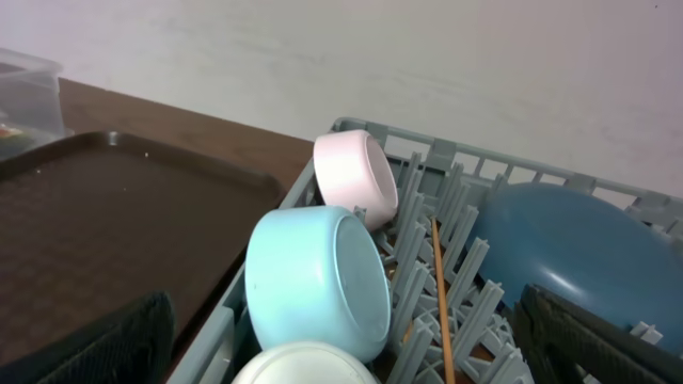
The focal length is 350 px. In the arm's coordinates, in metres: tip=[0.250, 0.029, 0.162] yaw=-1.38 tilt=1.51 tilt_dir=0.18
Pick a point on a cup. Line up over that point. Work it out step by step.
Cup: at (304, 366)
Where the gripper would land: below the picture
Error right in the picture ≈ -0.005 m
Error up in the picture ≈ 0.020 m
Picture right, in the arm's axes = (cos(yaw), sin(yaw)) = (cos(-1.38), sin(-1.38)) = (0.190, -0.982)
Picture up, in the arm's axes = (-sin(yaw), cos(yaw)) = (0.982, 0.190)
Move = error right · picture right + error up · picture up = -0.005 · (0.190, -0.982) + 0.020 · (0.982, 0.190) = (0.019, 0.009) m
Target = tip + move = (0.250, 0.029) + (0.019, 0.009) = (0.269, 0.038) m
Length of the move = √(0.019² + 0.009²) = 0.021 m
Lined up to begin with (within 0.02 m)? 0.021 ≥ 0.02, so no
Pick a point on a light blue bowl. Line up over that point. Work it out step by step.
Light blue bowl: at (315, 277)
Where the gripper would land: below the picture
Error right in the picture ≈ -0.004 m
Error up in the picture ≈ 0.072 m
Picture right, in the arm's axes = (cos(yaw), sin(yaw)) = (cos(-1.38), sin(-1.38)) = (0.190, -0.982)
Picture up, in the arm's axes = (-sin(yaw), cos(yaw)) = (0.982, 0.190)
Move = error right · picture right + error up · picture up = -0.004 · (0.190, -0.982) + 0.072 · (0.982, 0.190) = (0.070, 0.018) m
Target = tip + move = (0.250, 0.029) + (0.070, 0.018) = (0.320, 0.047) m
Length of the move = √(0.070² + 0.018²) = 0.072 m
Lined up to begin with (within 0.02 m)? 0.072 ≥ 0.02, so no
